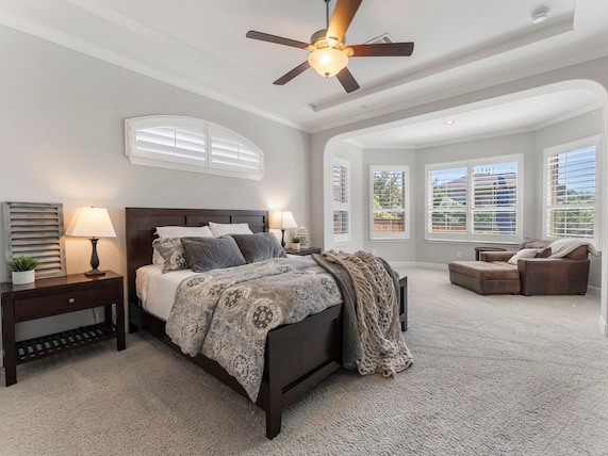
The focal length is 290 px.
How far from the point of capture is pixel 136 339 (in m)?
2.95

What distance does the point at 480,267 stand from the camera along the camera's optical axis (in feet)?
15.0

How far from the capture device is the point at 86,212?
2.61 metres

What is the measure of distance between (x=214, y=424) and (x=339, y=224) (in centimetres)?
483

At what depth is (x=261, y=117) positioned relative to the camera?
4.50 meters

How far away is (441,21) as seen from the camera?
2.59 m

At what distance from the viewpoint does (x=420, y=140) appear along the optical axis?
6396 mm

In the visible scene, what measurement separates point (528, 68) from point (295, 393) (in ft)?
13.2

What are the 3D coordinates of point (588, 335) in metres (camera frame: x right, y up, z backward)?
(2.88, -1.08, -2.92)

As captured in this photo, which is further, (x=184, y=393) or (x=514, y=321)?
(x=514, y=321)

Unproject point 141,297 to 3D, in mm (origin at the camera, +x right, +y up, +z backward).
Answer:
(-1630, -698, -2916)

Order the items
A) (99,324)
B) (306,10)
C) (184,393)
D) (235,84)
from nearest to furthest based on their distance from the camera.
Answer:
(184,393) → (306,10) → (99,324) → (235,84)

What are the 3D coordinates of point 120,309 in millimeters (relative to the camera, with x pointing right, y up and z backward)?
(-1680, -748, -2674)

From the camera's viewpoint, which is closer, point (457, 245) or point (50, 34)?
point (50, 34)

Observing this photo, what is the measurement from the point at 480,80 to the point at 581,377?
319cm

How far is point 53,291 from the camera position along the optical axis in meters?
2.31

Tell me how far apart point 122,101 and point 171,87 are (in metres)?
0.60

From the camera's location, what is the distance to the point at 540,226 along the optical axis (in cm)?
542

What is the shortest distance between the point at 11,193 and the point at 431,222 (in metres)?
6.99

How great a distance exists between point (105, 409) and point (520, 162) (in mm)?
7126

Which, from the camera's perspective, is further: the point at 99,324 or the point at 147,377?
the point at 99,324

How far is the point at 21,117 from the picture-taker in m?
2.49

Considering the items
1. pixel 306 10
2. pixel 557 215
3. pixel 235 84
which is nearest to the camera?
pixel 306 10
